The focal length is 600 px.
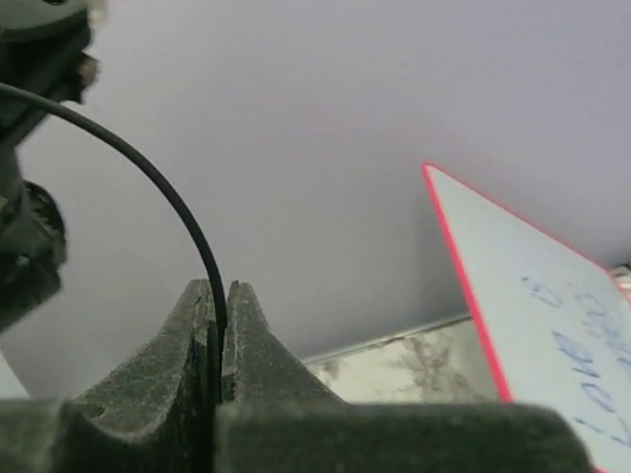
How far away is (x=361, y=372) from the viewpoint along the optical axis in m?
0.820

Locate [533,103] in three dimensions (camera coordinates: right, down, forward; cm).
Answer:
(27.3, -16.9, 79.1)

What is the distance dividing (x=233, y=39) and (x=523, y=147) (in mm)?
402

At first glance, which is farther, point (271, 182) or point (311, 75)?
point (271, 182)

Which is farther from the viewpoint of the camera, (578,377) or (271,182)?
(271,182)

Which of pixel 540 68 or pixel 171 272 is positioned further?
pixel 171 272

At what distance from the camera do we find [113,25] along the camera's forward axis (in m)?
0.667

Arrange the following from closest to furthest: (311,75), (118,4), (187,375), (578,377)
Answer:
(187,375) < (578,377) < (118,4) < (311,75)

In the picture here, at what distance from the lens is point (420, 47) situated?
28.98 inches

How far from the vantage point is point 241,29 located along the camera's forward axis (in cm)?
69.3

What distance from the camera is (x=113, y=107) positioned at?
709mm

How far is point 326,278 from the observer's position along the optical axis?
0.862 meters

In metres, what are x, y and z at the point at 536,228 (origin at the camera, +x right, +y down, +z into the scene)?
(0.277, -0.011, 0.798)

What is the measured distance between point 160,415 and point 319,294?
2.660ft

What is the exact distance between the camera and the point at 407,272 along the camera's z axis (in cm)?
87.6

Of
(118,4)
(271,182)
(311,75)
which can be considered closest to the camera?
(118,4)

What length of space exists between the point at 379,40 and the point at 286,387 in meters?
0.696

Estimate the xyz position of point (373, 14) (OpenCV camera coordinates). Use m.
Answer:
(0.067, -0.260, 0.709)

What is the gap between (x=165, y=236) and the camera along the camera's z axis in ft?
2.619

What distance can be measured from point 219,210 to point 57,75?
24.04 inches

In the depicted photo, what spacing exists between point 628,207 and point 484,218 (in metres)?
0.302

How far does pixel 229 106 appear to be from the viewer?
73.2cm

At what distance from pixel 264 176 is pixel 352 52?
0.624ft
